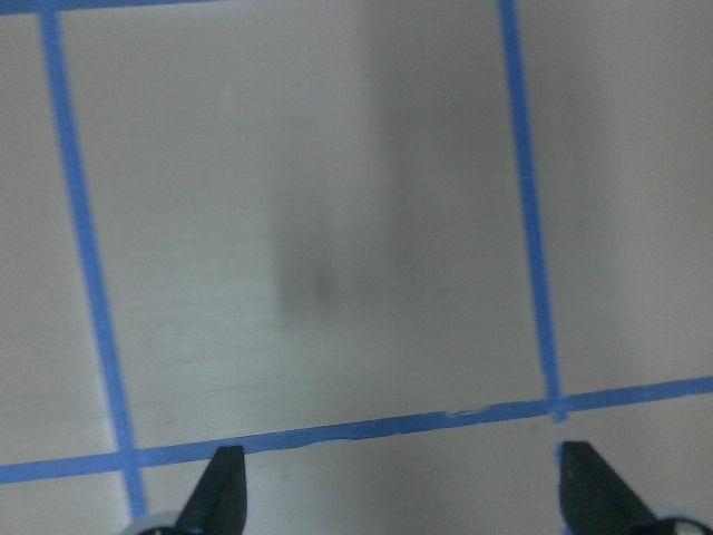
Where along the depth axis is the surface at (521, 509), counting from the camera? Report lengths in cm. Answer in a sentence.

The depth is 30.0 centimetres.

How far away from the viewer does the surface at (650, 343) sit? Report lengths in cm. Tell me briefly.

Somewhere near 30.1 centimetres.

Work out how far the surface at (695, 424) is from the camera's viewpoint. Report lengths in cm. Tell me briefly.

About 30.7 centimetres.

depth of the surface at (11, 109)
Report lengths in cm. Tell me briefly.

Roughly 26.2 centimetres.

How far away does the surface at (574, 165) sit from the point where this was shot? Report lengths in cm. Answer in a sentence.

The depth is 29.1 centimetres.

